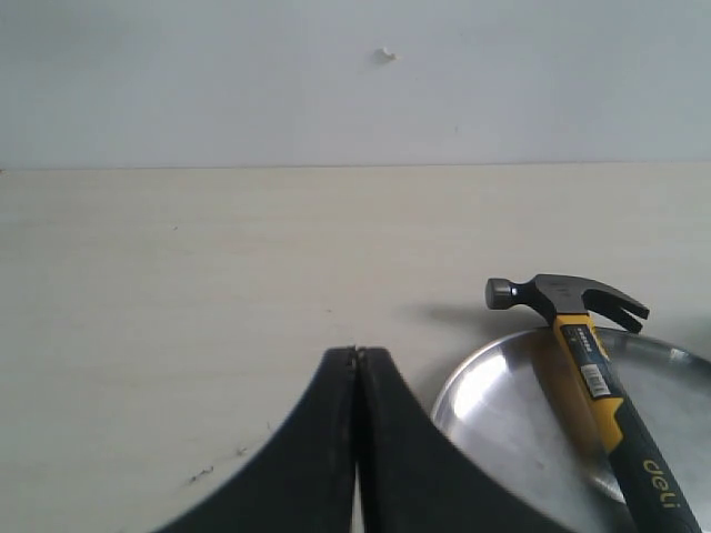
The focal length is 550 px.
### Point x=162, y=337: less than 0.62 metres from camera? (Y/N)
Y.

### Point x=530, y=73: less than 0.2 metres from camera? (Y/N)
N.

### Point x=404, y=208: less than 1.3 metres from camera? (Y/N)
Y.

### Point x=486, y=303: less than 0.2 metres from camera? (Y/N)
N.

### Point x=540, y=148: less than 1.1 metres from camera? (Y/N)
Y.

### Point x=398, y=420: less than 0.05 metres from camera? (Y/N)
N.

